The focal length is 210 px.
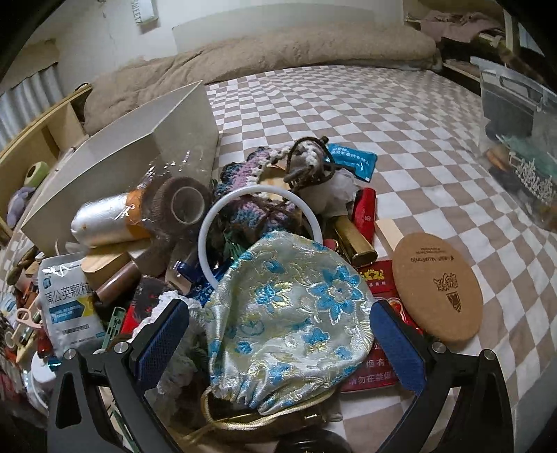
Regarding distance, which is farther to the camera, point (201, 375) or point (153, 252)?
point (153, 252)

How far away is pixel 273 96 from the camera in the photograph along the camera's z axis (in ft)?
1.557

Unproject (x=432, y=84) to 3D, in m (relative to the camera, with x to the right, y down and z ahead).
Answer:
(0.604, -0.613, 0.519)

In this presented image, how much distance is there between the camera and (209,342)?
0.317 feet

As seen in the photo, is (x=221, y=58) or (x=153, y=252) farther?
(x=221, y=58)

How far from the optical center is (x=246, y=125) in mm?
367

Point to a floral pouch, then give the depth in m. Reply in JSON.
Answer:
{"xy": [292, 313], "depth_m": 0.107}

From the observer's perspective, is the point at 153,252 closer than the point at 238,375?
No

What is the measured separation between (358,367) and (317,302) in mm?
43

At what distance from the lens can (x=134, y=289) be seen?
0.148 meters

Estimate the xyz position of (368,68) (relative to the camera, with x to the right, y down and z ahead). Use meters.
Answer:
(0.384, -0.745, 0.653)

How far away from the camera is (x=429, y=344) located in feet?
0.202

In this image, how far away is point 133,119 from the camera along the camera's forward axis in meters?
0.292

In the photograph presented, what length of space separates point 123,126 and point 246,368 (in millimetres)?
456

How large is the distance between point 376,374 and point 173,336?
104 millimetres

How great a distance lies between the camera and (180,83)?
0.684 meters

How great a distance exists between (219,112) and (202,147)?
11.65 inches

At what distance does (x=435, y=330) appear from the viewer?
0.308ft
